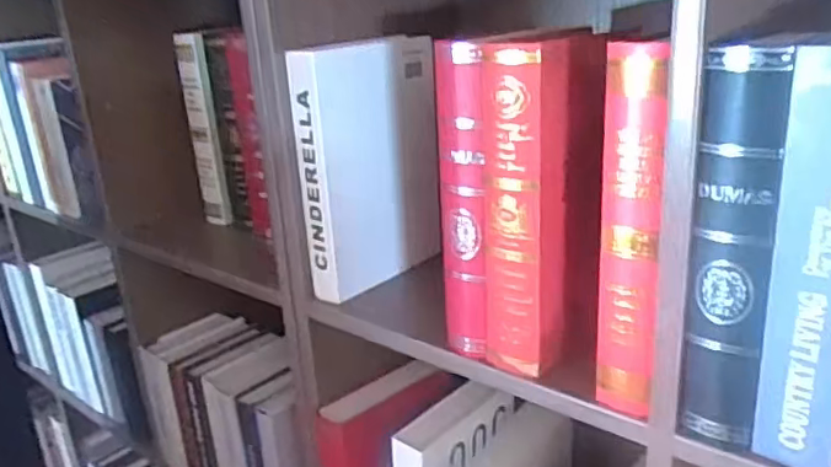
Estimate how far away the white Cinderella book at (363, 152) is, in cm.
74.5
